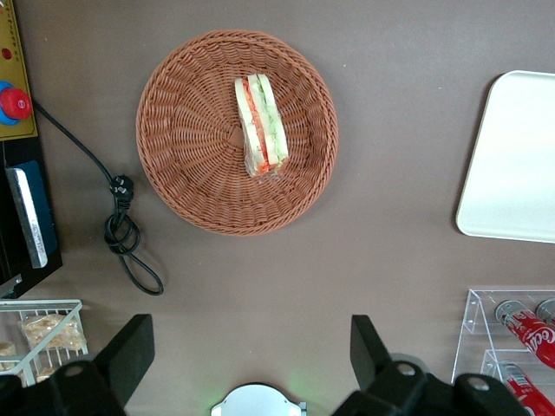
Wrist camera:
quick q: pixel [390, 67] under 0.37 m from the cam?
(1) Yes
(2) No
(2) No

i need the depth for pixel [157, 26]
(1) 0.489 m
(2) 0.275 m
(1) 0.489 m

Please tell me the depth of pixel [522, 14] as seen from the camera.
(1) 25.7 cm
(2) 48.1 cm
(2) 48.1 cm

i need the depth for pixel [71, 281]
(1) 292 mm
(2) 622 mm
(2) 622 mm

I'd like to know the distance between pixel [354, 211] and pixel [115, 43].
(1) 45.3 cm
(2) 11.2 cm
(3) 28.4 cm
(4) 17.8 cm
(1) 45.3 cm

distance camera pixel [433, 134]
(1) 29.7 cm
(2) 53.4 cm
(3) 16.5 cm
(2) 53.4 cm

